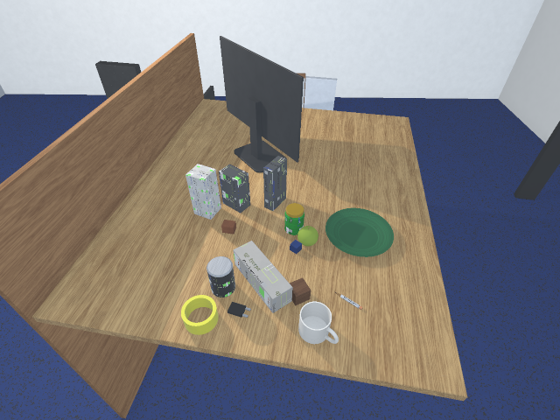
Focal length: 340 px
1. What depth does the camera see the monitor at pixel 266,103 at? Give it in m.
1.328 metres
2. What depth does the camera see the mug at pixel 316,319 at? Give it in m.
0.957 metres
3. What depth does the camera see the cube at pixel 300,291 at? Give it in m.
0.971 metres
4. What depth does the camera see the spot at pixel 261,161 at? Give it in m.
1.515 metres
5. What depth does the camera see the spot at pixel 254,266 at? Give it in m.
1.005 metres
